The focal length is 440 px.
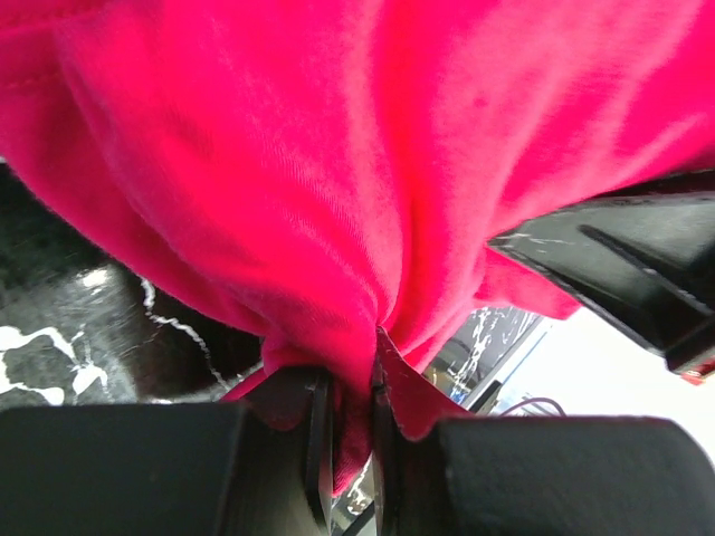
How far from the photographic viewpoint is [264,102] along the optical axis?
89mm

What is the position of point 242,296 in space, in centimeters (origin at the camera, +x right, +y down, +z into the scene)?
(-2.6, 0.6, 9.9)

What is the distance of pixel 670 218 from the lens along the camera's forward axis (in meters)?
0.137

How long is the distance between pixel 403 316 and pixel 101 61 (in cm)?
10.3

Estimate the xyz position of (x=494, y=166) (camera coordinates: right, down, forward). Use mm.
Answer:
(40, -31, 128)

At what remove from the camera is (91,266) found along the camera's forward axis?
0.405 ft

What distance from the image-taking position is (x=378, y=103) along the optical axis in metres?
0.107

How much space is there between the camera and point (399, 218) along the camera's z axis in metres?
0.123

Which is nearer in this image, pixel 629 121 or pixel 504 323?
pixel 629 121

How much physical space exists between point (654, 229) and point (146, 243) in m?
0.154

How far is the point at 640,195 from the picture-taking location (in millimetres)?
138

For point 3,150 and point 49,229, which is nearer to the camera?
point 3,150

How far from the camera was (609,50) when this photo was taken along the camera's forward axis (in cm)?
11.9

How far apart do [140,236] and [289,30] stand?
60 millimetres

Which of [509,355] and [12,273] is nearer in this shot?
[12,273]

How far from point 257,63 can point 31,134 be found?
2.01 inches

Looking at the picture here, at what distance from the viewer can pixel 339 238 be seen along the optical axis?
10.3 cm

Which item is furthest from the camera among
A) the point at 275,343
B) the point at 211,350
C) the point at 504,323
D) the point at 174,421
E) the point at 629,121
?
the point at 504,323

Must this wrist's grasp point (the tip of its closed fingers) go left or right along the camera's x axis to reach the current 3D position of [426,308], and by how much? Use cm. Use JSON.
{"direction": "right", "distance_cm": 2.4}

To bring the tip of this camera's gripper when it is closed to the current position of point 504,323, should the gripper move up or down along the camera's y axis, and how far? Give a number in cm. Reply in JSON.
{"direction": "down", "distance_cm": 4.1}

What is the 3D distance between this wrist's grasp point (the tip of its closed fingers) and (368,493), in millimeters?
342

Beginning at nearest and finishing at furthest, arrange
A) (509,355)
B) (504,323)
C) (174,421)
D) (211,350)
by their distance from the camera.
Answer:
1. (174,421)
2. (211,350)
3. (504,323)
4. (509,355)

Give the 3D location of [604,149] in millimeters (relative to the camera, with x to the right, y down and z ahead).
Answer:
(76, -38, 133)

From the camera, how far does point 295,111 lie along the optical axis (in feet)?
0.307

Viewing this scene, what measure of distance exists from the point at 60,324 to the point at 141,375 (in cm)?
3.8

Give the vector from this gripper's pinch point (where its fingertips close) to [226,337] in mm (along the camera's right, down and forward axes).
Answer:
(-52, 8, 29)

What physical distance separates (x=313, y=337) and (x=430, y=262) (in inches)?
2.02
